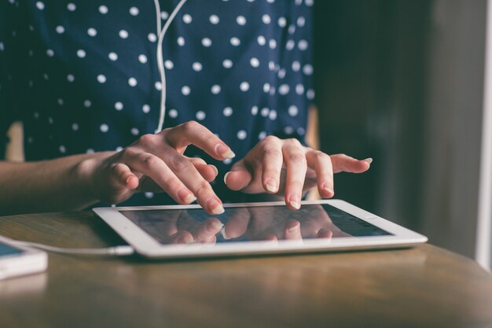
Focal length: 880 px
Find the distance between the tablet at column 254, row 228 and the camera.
approximately 755 mm
